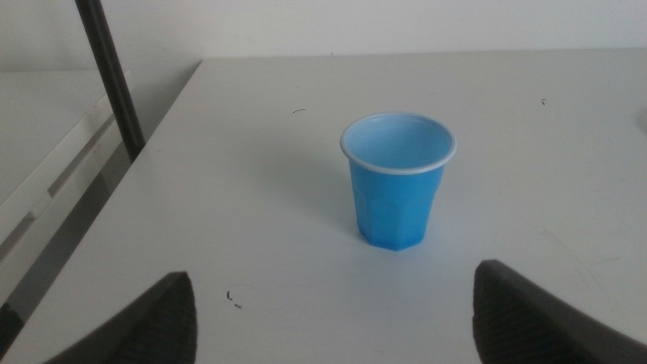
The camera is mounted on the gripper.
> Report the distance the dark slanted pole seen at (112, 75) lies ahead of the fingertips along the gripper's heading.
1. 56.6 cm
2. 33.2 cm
2
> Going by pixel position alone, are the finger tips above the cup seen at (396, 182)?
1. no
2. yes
1
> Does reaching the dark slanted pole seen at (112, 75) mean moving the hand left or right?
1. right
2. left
2
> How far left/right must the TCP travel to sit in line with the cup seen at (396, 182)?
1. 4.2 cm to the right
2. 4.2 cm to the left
1
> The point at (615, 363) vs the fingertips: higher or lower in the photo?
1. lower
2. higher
1
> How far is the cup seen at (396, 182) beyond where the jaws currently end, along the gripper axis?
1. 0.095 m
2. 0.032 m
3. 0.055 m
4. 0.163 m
4
